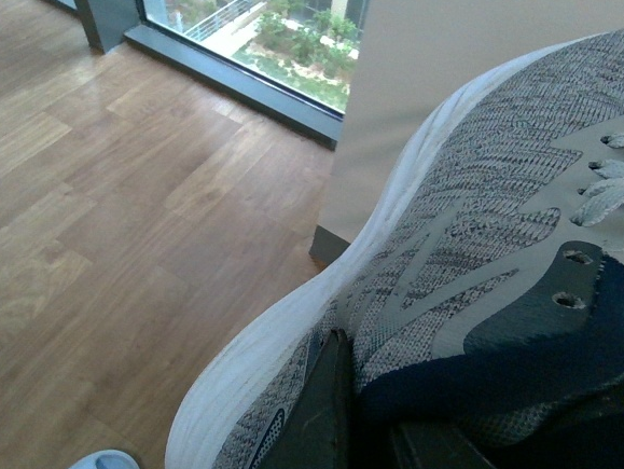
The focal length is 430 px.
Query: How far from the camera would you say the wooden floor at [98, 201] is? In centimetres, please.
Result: 105.2cm
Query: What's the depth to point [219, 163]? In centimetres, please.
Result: 119.1cm
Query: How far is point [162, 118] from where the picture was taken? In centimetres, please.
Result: 127.0cm
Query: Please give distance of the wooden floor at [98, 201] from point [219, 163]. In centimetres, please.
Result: 32.2cm
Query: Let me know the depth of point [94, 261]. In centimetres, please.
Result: 94.8cm
